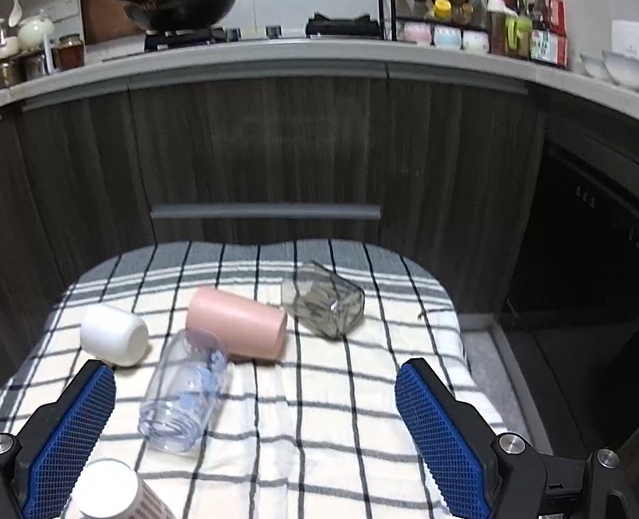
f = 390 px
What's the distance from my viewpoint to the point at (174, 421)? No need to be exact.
It's 297 mm away.

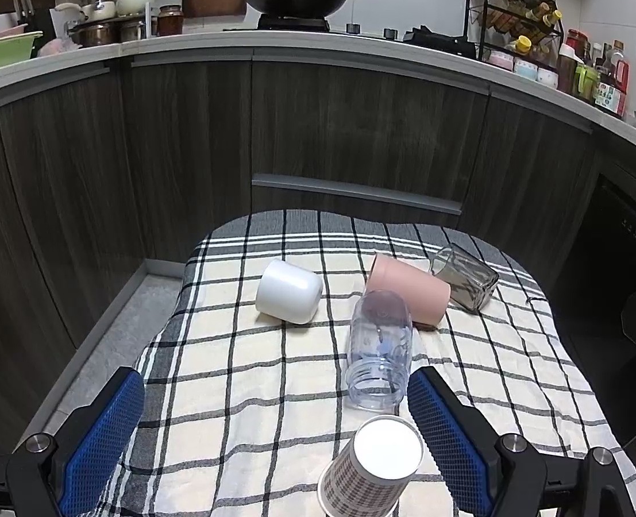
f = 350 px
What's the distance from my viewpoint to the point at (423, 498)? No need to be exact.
It's 256 mm away.

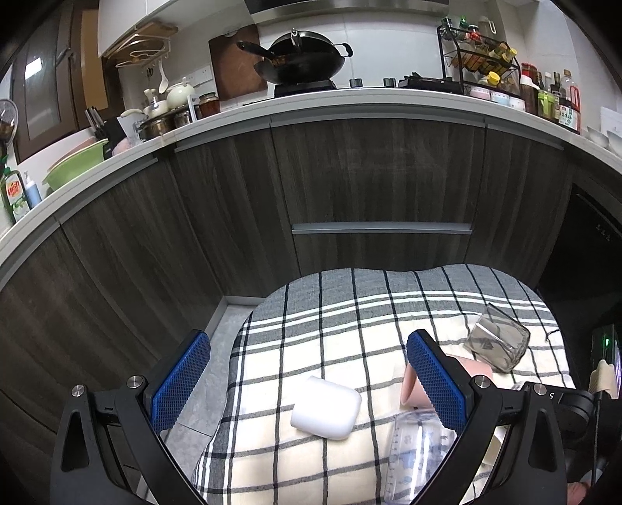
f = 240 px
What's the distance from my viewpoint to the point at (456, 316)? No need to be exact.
It's 336 mm away.

